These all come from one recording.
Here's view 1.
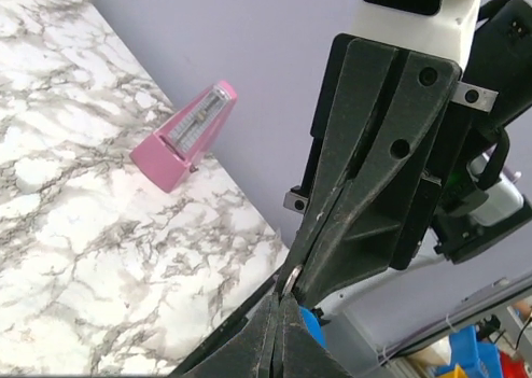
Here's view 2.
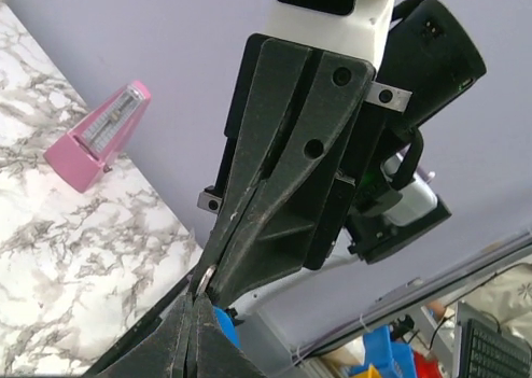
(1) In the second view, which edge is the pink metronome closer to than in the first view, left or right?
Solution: left
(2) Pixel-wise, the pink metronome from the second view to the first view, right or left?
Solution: right
